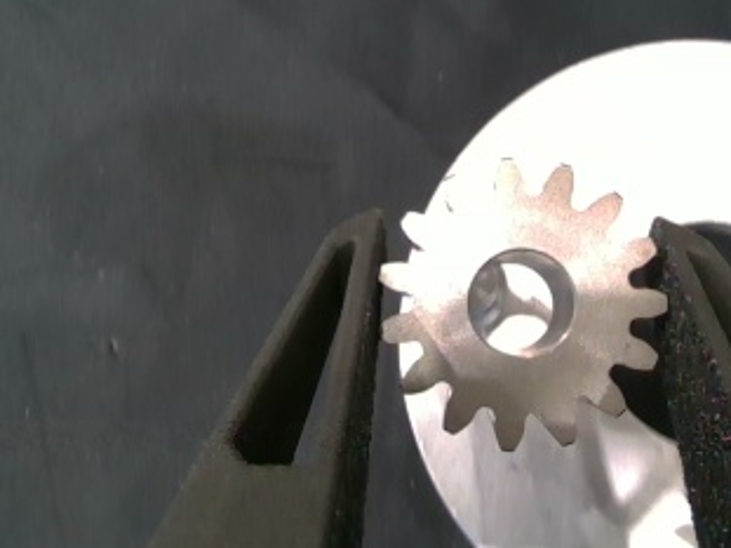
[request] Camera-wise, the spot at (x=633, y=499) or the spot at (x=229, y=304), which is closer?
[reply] spot at (x=633, y=499)
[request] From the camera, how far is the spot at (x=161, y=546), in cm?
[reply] 7.2
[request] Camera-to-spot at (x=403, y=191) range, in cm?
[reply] 18.5
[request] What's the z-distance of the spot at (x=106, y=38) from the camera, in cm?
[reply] 20.2
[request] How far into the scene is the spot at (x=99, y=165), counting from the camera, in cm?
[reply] 19.5
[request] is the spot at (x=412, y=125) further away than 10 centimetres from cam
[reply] yep
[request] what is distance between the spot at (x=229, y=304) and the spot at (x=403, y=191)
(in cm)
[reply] 4.9
